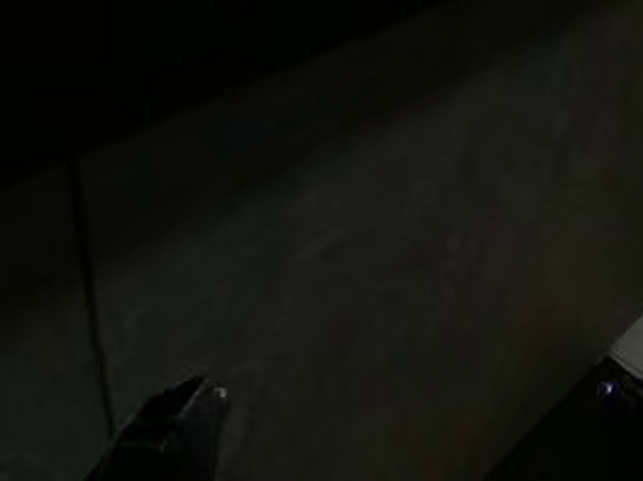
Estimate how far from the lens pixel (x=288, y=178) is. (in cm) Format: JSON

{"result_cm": 27}

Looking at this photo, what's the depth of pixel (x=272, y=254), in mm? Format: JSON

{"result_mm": 289}

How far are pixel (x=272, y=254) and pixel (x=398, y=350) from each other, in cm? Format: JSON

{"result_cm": 17}

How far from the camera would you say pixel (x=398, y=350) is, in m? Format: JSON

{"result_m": 0.44}

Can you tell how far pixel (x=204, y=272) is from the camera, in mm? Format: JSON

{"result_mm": 264}

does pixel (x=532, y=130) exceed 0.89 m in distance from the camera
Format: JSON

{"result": false}

